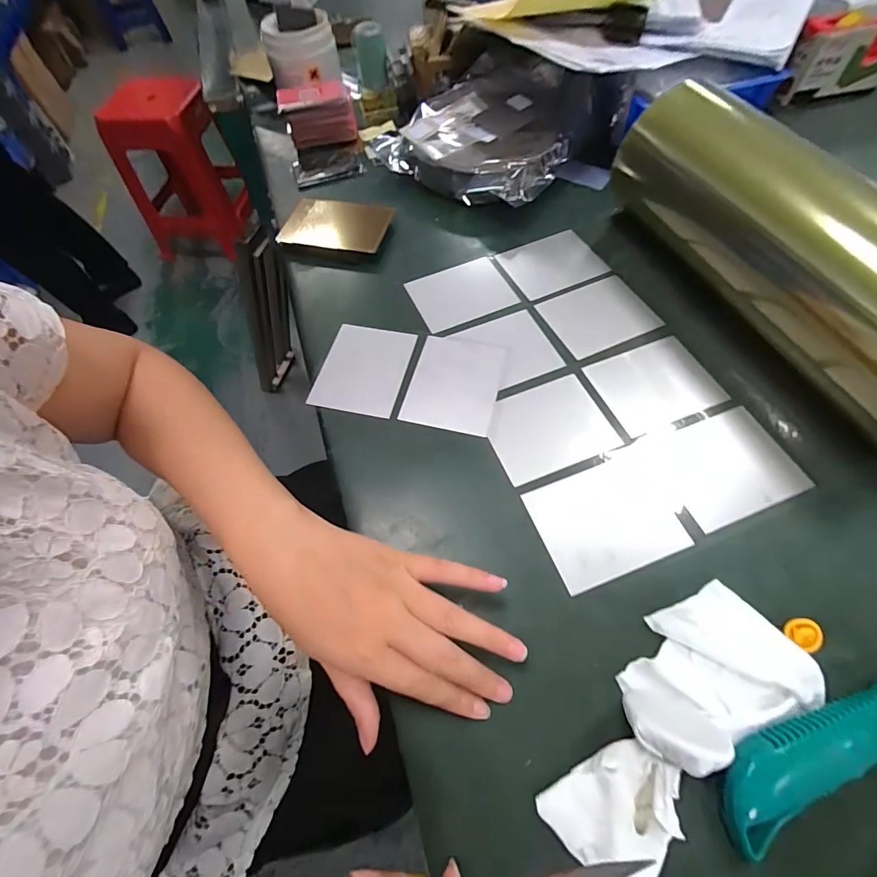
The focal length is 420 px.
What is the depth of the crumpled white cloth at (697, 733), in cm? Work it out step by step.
Endpoints: (772, 623), (561, 843)
Physical span ≈ 16.8 cm
Apparent span = √((772 − 561)² + (843 − 623)²) = 305 px
Distance from the camera = focal length × physical span ÷ apparent span = 420 × 16.8 ÷ 305 = 23.1 cm
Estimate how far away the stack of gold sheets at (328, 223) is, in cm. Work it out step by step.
Endpoints: (286, 220), (387, 232)
Physical span ≈ 12.0 cm
Apparent span = √((387 − 286)² + (232 − 220)²) = 102 px
Distance from the camera = focal length × physical span ÷ apparent span = 420 × 12.0 ÷ 102 = 49.4 cm
